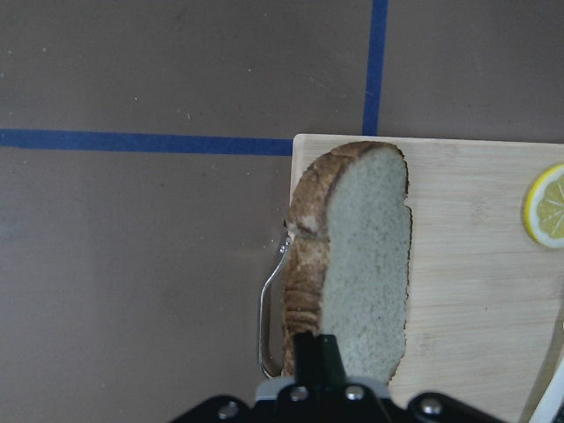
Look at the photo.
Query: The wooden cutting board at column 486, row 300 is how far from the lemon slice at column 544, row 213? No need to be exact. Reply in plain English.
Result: Around 7 centimetres.
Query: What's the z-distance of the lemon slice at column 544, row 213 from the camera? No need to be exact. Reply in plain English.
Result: 27 centimetres from the camera.
